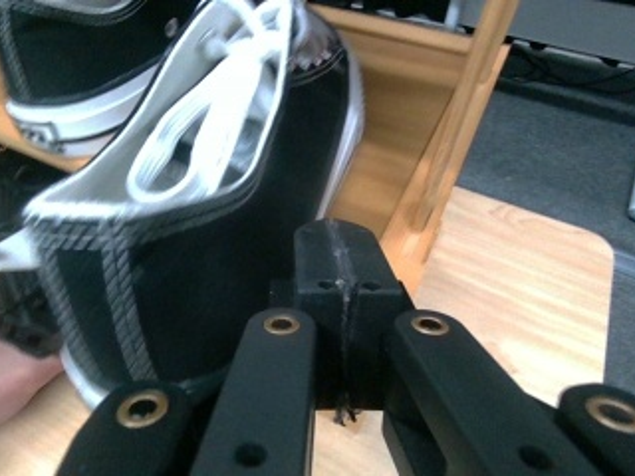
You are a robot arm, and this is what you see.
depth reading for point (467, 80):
14 centimetres
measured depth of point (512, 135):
153 centimetres
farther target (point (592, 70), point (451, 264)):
point (592, 70)
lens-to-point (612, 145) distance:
151 centimetres
